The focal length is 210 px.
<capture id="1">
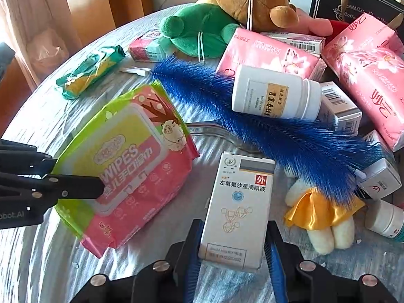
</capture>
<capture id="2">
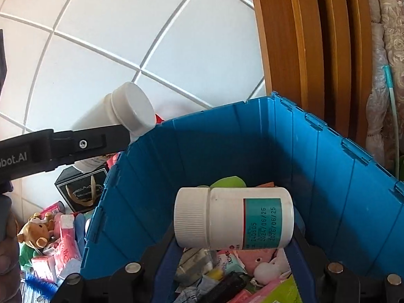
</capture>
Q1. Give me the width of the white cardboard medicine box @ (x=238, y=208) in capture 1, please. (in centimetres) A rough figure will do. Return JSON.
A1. {"result_cm": 3}

